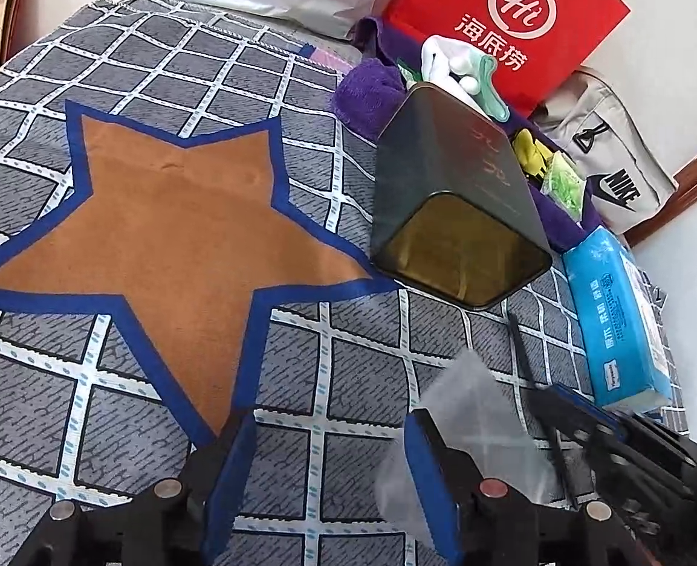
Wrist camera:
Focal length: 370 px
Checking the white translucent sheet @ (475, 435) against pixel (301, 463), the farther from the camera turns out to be the white translucent sheet @ (475, 435).
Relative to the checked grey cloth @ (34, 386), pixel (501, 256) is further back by 85 millimetres.
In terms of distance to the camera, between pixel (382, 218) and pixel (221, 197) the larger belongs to pixel (382, 218).
